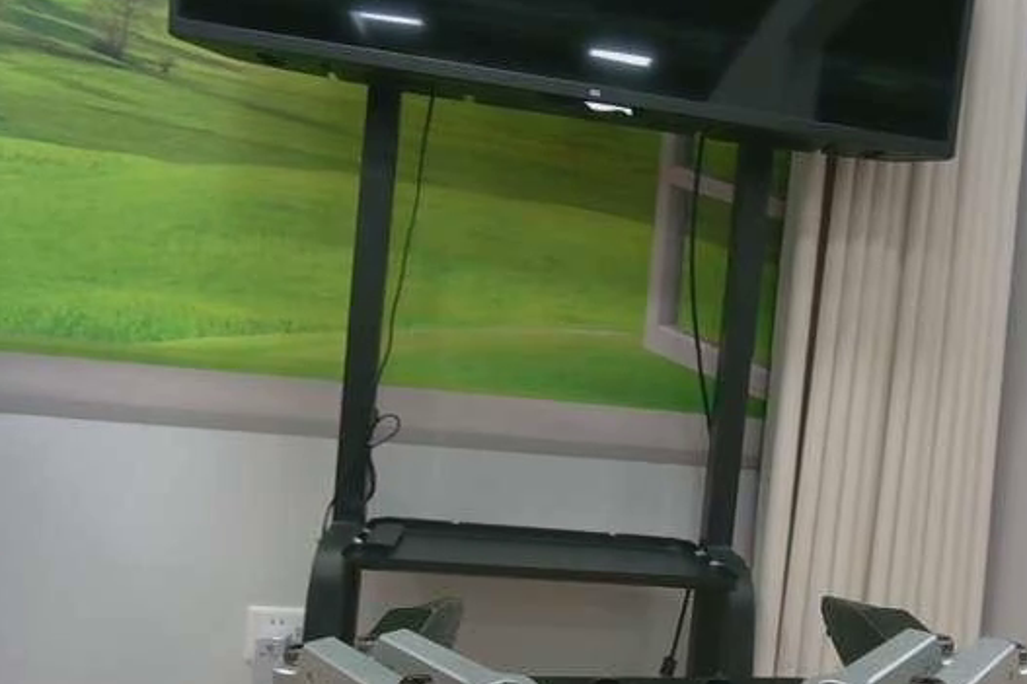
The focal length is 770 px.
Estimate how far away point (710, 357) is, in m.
1.226
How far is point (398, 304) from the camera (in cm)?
112.8
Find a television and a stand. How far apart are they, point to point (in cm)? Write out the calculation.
Television: at (579, 43), depth ≈ 91.3 cm
Stand: at (540, 550), depth ≈ 99.5 cm
Difference in the image plane ≈ 62.5 cm
Depth difference = 99.5 - 91.3 = 8.2 cm
Total distance = √(difference in the image plane² + depth difference²) = √(62.5² + 8.2²) = 63.0 cm
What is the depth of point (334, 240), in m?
1.104
